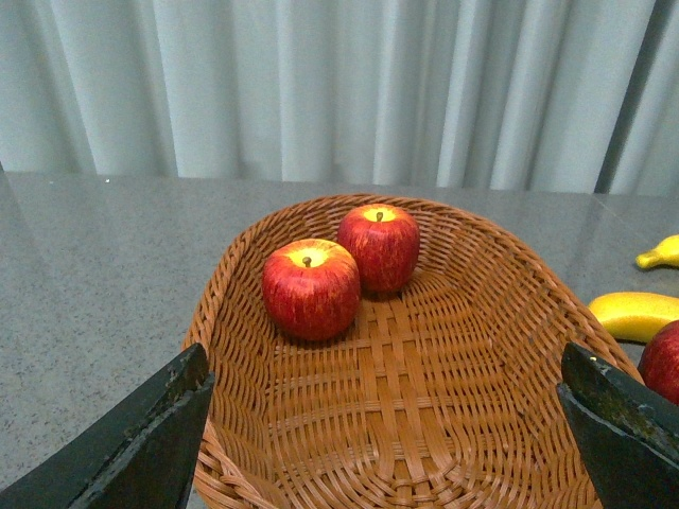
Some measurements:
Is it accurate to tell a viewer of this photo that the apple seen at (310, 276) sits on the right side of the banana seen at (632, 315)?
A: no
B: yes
A
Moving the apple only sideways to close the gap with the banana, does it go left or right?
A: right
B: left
A
